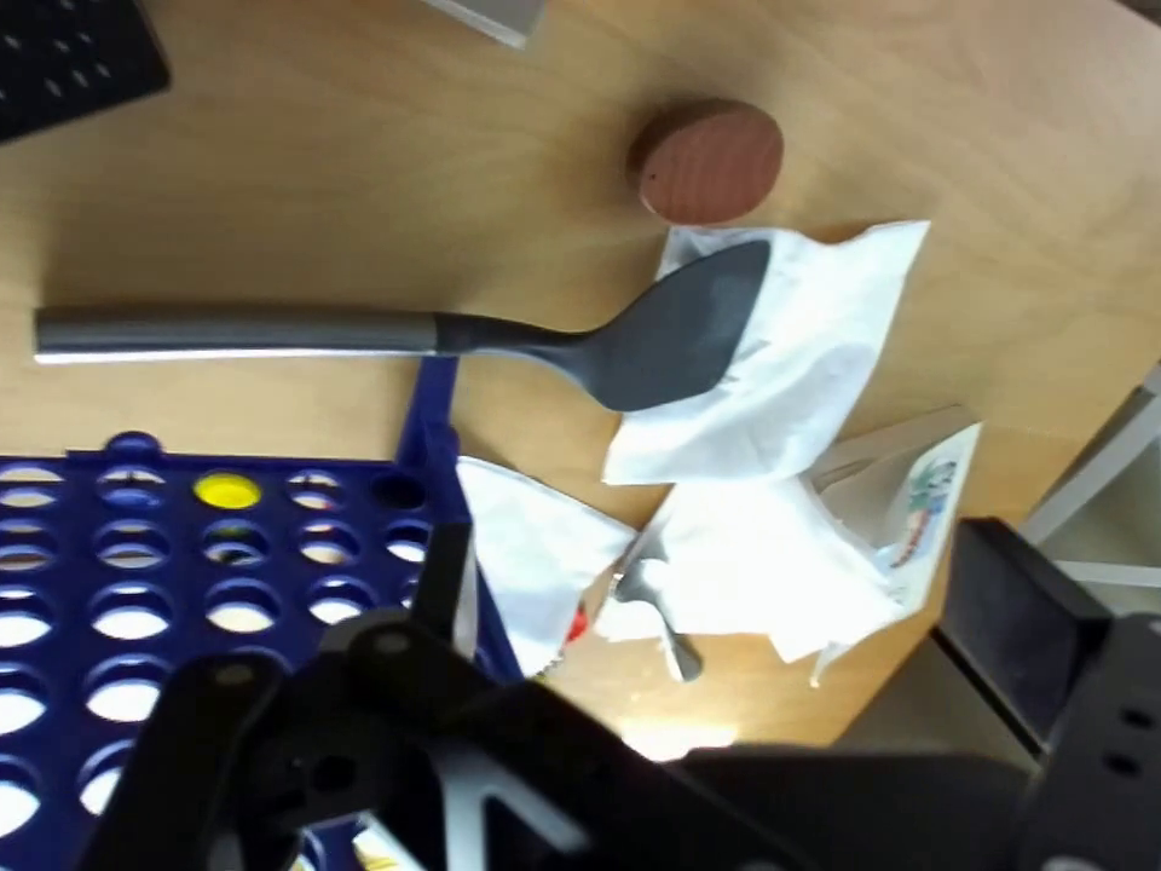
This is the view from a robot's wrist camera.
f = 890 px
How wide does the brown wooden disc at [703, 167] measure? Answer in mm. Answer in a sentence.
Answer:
Width-wise, the brown wooden disc at [703, 167] comes in at 70 millimeters.
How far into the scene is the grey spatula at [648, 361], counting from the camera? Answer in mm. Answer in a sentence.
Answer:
The range from the camera to the grey spatula at [648, 361] is 443 millimeters.
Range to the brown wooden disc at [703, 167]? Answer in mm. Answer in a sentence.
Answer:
The brown wooden disc at [703, 167] lies at roughly 387 millimeters from the camera.
